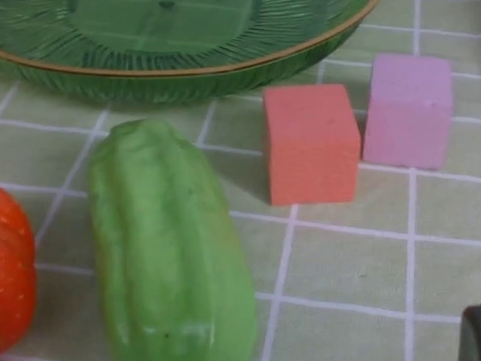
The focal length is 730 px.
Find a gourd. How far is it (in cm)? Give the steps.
Position in the image: (172, 272)
Opposite edges: (95, 275), (240, 243)
Size in the image = √((240 − 95)² + (275 − 243)²) = 148 px
Actual size ≈ 4.7 cm
Distance = focal length × actual size / size in the image = 730 × 4.7 / 148 = 23.2 cm
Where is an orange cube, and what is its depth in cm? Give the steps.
Position in the image: (313, 137)
Opposite edges: (309, 85), (315, 202)
Size in the image = √((315 − 309)² + (202 − 85)²) = 117 px
Actual size ≈ 4.9 cm
Distance = focal length × actual size / size in the image = 730 × 4.9 / 117 = 30.6 cm
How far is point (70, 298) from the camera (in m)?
0.269
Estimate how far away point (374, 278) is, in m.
0.276
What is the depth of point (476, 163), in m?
0.324
